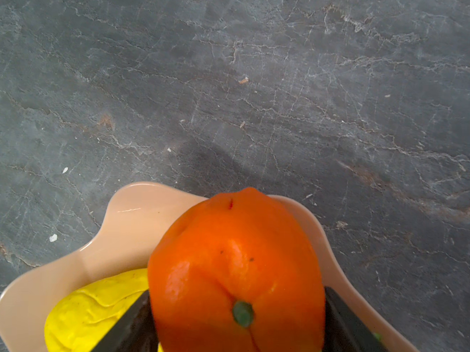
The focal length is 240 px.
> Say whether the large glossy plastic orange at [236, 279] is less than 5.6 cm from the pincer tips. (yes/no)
yes
